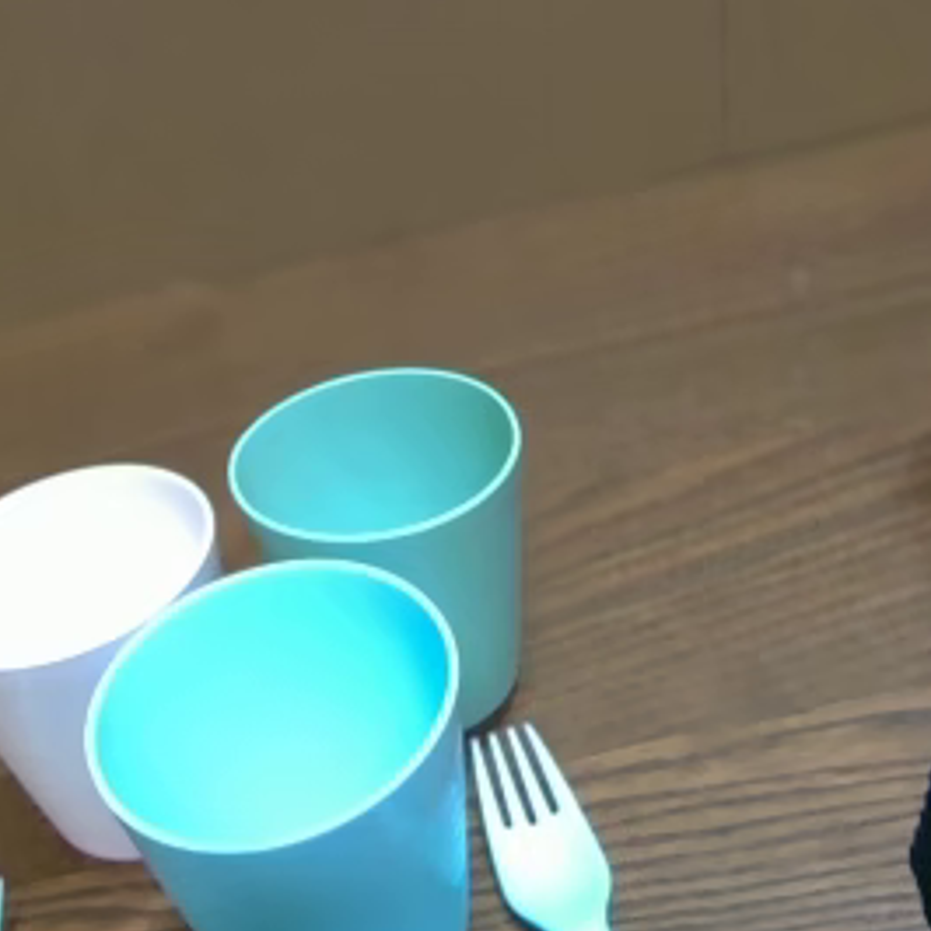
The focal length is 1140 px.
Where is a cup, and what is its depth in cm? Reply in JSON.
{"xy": [54, 572], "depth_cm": 30.2}
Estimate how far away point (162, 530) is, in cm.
29.4
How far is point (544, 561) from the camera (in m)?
0.37
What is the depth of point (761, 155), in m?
0.61
